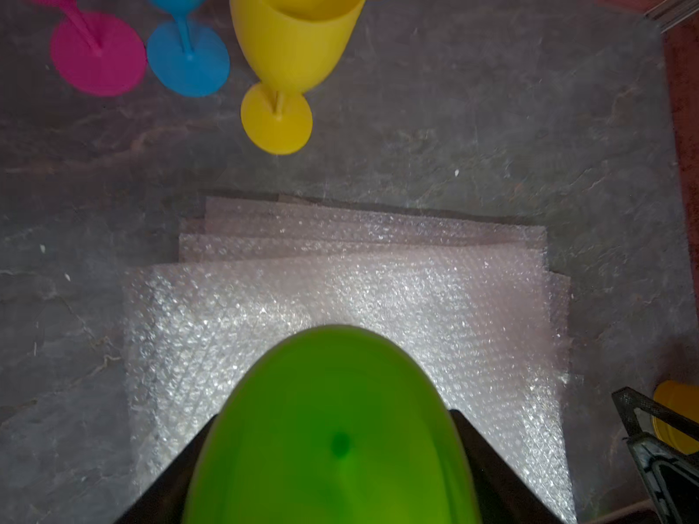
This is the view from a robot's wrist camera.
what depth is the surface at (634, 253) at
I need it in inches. Approx. 18.6 inches.
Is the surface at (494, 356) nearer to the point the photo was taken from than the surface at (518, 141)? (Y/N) Y.
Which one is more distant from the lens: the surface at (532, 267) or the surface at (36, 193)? The surface at (532, 267).
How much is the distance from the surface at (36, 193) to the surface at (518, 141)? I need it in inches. Approx. 21.2 inches.
